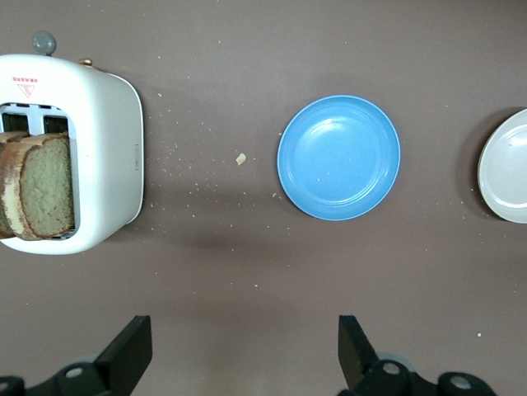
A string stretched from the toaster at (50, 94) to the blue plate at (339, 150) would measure 393 mm.
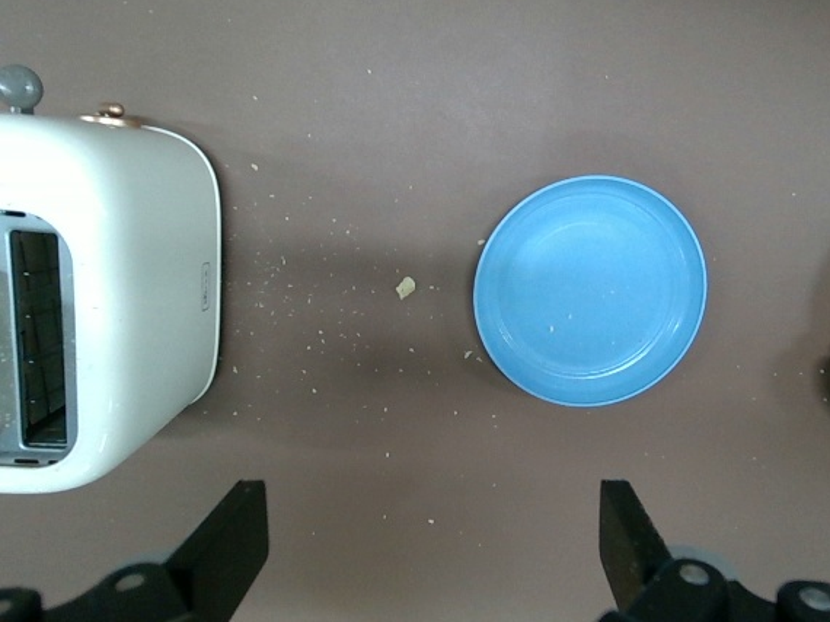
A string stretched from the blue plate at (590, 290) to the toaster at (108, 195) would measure 357 mm.
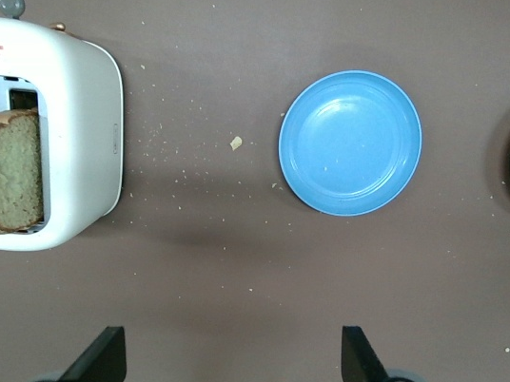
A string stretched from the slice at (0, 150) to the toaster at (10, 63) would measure 85 mm.
